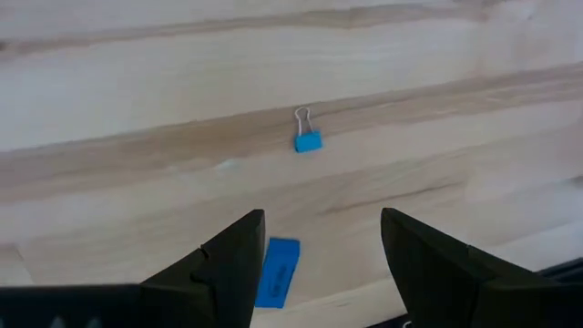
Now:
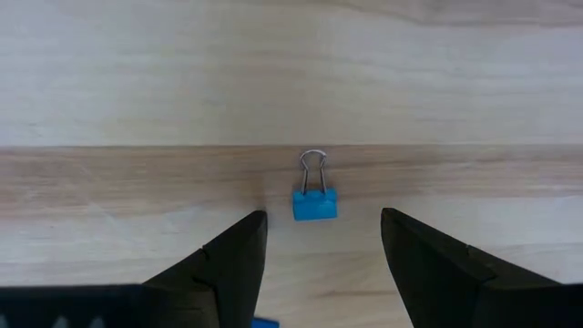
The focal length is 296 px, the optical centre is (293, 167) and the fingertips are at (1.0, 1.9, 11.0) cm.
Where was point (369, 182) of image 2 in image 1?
[338, 123]
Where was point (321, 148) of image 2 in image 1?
[306, 105]
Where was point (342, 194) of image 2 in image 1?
[324, 133]
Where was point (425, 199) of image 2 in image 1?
[373, 128]
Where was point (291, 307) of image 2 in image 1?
[304, 226]
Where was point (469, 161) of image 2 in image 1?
[391, 102]
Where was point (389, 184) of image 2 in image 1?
[350, 122]
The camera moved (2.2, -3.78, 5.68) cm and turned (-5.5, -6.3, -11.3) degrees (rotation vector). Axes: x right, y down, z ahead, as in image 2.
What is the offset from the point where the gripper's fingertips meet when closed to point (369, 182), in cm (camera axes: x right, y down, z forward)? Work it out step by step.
Same point in image 1: (338, 123)
Lens distortion: small
Corrected for the turn = (338, 123) rotated by (5.5, 6.3, 11.3) degrees = (384, 106)
Parallax in y = 106 - 182 = -76 px
Pixels from centre = 106 - 167 = -61 px
Depth = (focal length · move down - pixels from centre · move ahead) / parallax = (296 · (-3.78) - (-61) · 5.68) / (-76) = (-1118.88 - (-346.48)) / (-76) = -772.4 / (-76) = 10.2 cm
Right of the camera = (x - centre x) · depth / focal length = (369 - 293) · 10.2 / 296 = 2.6 cm
Down from the camera = (y - centre y) · depth / focal length = (182 - 167) · 10.2 / 296 = 0.5 cm
From the fingertips = (right, down, depth) - fingertips = (2.6, 0.5, 10.2) - (1.0, 1.9, 11.0) = (1.6, -1.4, -0.8) cm
Is that point where the fingertips would close? maybe
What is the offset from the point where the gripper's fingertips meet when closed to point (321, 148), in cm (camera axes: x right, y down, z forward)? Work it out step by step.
Same point in image 1: (306, 105)
Lens distortion: small
Corrected for the turn = (306, 105) rotated by (5.5, 6.3, 11.3) degrees = (355, 81)
Parallax in y = 81 - 148 = -67 px
Pixels from centre = 81 - 167 = -86 px
Depth = (focal length · move down - pixels from centre · move ahead) / parallax = (296 · (-3.78) - (-86) · 5.68) / (-67) = (-1118.88 - (-488.48)) / (-67) = -630.4 / (-67) = 9.4 cm
Right of the camera = (x - centre x) · depth / focal length = (321 - 293) · 9.4 / 296 = 0.9 cm
Down from the camera = (y - centre y) · depth / focal length = (148 - 167) · 9.4 / 296 = -0.6 cm
From the fingertips = (right, down, depth) - fingertips = (0.9, -0.6, 9.4) - (1.0, 1.9, 11.0) = (-0.1, -2.5, -1.6) cm
Is that point where the fingertips would close? no
